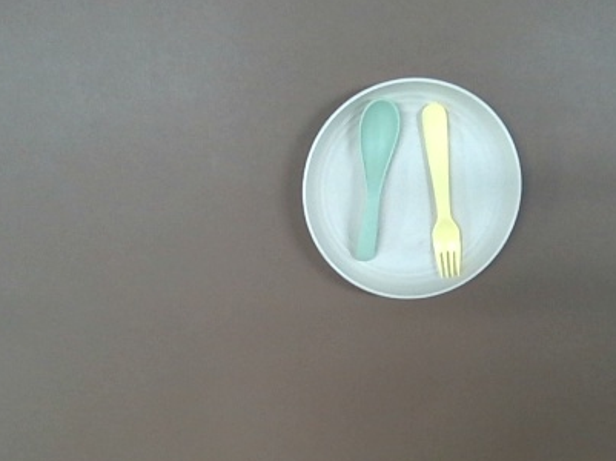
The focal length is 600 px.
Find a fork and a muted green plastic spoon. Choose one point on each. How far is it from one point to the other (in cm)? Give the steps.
Fork: at (433, 120), depth ≈ 53.5 cm
Muted green plastic spoon: at (380, 120), depth ≈ 52.6 cm
Offset across the image ≈ 4.9 cm
Depth offset = 53.5 − 52.6 = 0.9 cm
Straight-line distance = √(offset across the image² + depth offset²) = √(4.9² + 0.9²) = 5.0 cm
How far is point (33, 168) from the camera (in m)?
0.544
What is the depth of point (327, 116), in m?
0.542
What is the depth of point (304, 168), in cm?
53.1
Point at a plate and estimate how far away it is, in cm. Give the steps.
Position in the image: (486, 171)
Edge pixels: (303, 188), (521, 188)
Span in pixels = 521 − 303 = 218 px
Physical span ≈ 19.9 cm
Depth = focal length × physical span ÷ span in pixels = 600 × 19.9 ÷ 218 = 54.8 cm
